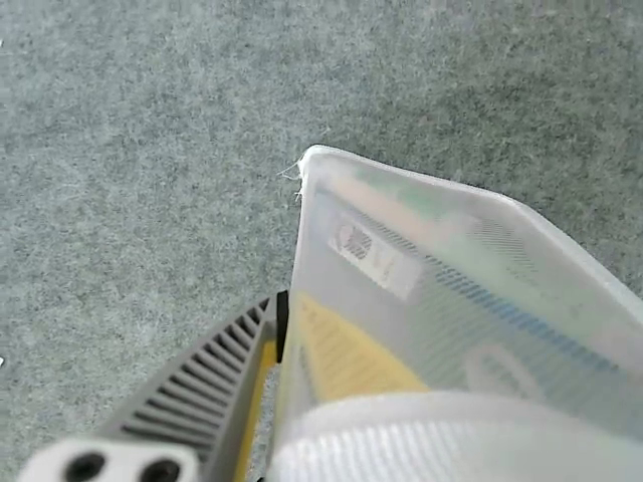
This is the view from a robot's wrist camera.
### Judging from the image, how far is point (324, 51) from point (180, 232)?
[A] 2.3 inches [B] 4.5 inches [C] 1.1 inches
B

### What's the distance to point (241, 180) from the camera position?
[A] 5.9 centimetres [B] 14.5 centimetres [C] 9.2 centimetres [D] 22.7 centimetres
D

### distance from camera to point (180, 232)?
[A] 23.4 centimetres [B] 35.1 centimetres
A

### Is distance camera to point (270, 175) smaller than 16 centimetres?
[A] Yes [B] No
B

